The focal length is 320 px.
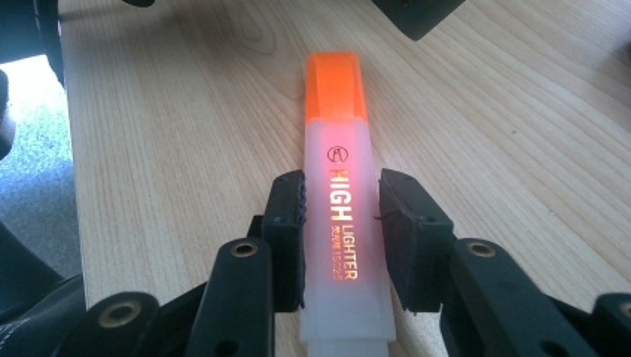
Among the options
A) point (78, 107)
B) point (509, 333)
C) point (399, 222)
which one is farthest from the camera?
point (78, 107)

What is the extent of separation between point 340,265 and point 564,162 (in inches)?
3.99

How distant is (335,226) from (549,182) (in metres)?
0.09

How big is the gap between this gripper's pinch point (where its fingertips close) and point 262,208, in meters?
0.03

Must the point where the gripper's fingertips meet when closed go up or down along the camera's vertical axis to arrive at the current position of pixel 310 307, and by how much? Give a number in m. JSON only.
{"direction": "down", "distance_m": 0.024}

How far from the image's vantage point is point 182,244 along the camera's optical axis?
0.367 feet

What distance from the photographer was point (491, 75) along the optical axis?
0.485 feet

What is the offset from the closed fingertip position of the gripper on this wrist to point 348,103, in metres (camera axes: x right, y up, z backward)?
(0.004, 0.035, -0.011)

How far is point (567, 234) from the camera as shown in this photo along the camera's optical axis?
107mm

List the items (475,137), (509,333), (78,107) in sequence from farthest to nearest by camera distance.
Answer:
(78,107)
(475,137)
(509,333)

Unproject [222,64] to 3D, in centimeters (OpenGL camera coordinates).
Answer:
(-4.6, 5.7, -16.1)

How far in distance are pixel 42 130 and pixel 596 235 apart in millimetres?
1363

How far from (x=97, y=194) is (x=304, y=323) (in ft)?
0.33

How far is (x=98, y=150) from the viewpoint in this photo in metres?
0.14

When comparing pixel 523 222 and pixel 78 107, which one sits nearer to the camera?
pixel 523 222

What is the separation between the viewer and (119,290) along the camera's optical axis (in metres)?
0.10

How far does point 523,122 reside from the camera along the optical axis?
0.435ft

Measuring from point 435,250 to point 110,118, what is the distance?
14.7 cm

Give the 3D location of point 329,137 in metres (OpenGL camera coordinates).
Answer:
(0.005, 0.012, -0.099)

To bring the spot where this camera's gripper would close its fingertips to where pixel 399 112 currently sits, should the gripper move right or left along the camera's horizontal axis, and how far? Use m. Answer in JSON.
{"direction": "right", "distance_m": 0.028}

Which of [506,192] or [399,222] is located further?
[506,192]

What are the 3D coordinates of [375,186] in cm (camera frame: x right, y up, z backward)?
(1.8, -0.2, -9.3)

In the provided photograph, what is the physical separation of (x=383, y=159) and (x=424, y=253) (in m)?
0.06

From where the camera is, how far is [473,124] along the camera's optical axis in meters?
0.13

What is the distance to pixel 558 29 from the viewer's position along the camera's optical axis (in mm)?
163

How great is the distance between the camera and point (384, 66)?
0.15 m

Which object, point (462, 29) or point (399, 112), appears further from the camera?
point (462, 29)
